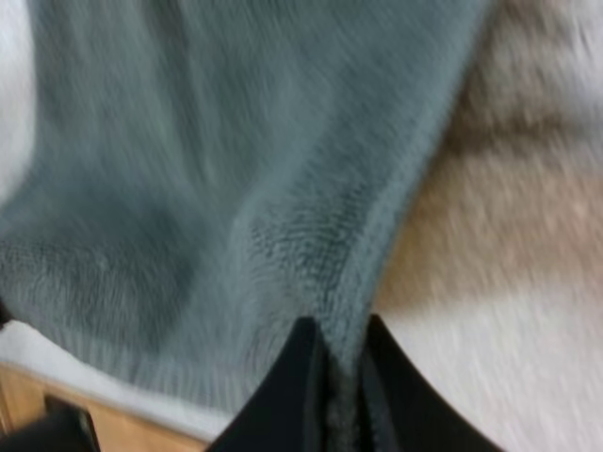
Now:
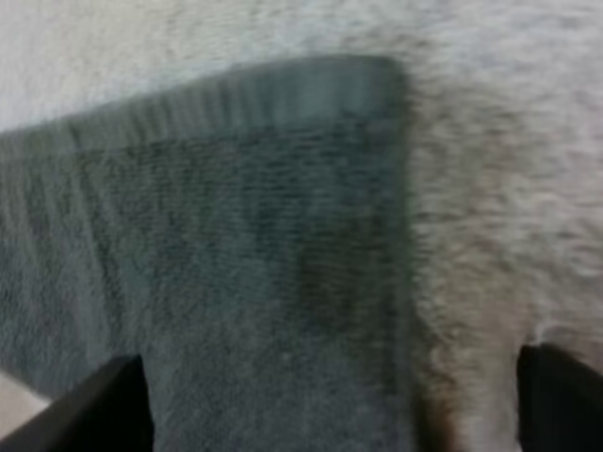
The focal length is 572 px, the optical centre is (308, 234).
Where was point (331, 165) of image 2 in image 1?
out of view
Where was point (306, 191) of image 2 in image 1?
out of view
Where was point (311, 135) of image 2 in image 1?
out of view
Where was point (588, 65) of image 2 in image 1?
out of view
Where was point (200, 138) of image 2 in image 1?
out of view
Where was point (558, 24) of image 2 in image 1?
out of view
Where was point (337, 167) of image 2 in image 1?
out of view
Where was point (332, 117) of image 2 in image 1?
out of view
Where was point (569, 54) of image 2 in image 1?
out of view
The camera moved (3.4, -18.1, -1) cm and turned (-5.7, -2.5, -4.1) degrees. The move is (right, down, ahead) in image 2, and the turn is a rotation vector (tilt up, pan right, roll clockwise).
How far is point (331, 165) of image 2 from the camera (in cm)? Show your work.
Same point in image 1: out of view, so can't triangulate
Depth by eye: about 11.7 cm
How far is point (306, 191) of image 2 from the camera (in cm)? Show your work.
Same point in image 1: out of view, so can't triangulate
Depth by eye: about 12.2 cm
